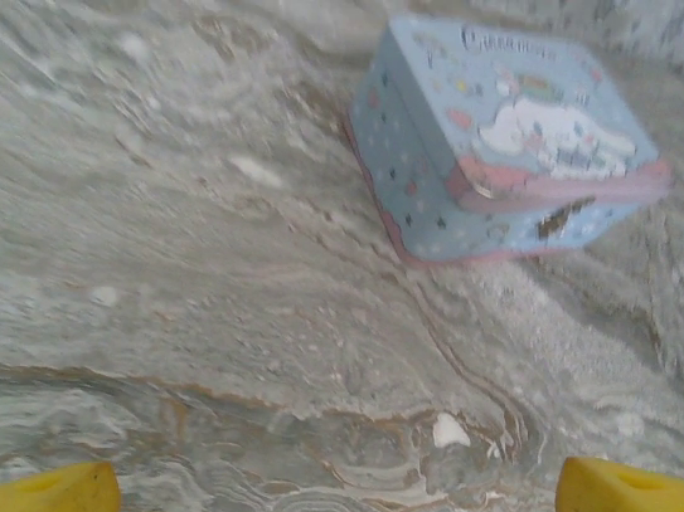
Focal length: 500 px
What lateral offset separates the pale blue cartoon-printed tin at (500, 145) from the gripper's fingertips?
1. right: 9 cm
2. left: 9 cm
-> 1
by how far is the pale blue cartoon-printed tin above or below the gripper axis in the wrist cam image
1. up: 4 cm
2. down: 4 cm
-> 1
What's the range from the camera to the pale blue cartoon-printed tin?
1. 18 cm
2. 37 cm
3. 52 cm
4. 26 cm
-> 4
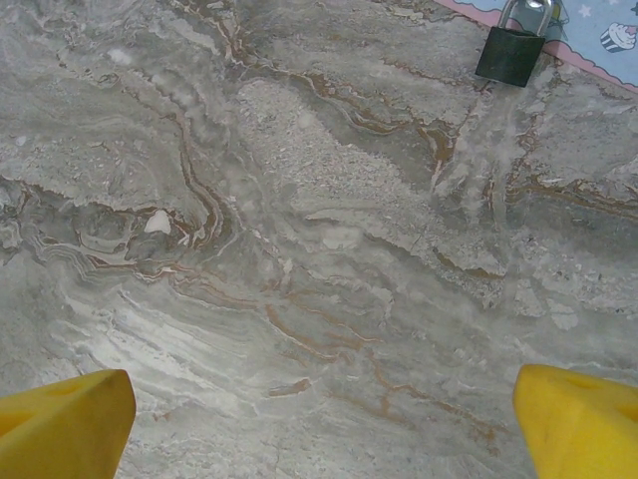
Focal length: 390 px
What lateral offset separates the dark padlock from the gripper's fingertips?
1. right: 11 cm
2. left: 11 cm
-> 1
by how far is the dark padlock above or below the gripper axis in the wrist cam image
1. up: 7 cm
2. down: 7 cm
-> 1
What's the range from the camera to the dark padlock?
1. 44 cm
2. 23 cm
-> 2
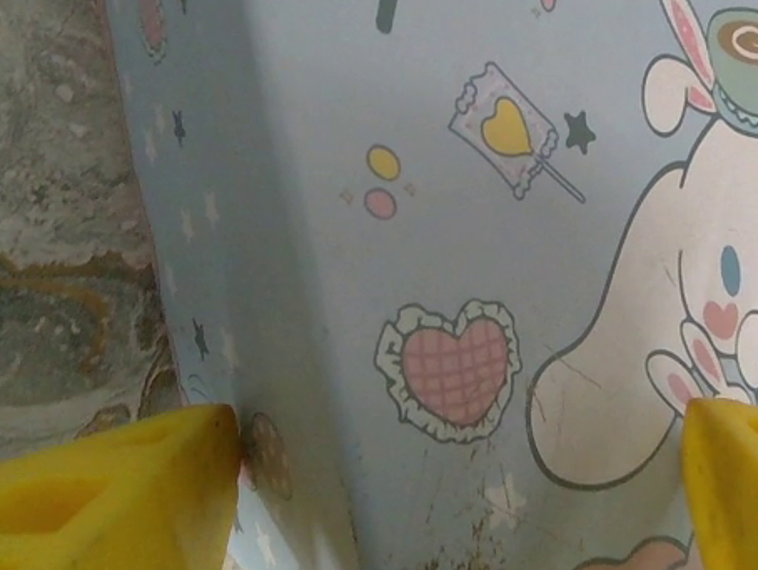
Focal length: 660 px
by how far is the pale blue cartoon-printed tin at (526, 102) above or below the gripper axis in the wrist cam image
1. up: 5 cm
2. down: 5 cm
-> 1
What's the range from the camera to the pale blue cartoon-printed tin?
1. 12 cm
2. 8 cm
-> 2
